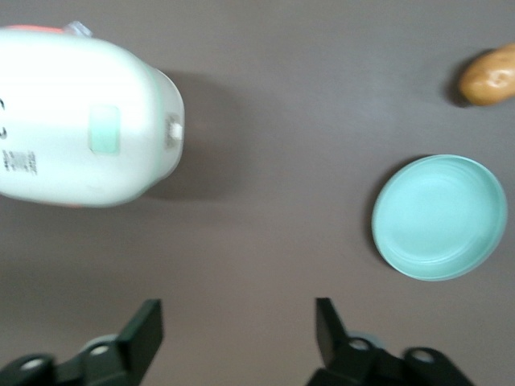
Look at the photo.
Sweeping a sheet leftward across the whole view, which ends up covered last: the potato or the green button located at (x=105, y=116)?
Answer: the green button
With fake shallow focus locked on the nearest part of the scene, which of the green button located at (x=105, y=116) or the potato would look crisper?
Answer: the green button
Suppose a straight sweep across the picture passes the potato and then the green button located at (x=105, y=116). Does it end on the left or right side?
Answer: left
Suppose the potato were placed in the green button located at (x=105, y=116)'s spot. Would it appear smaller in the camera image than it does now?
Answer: no
